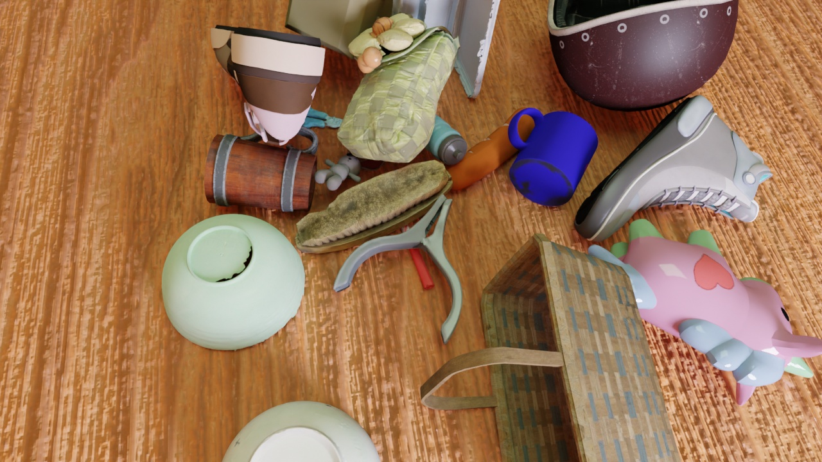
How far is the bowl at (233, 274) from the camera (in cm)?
61.2
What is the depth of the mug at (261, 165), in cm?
68.1
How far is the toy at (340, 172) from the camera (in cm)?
70.1
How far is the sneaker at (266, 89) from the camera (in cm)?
68.7
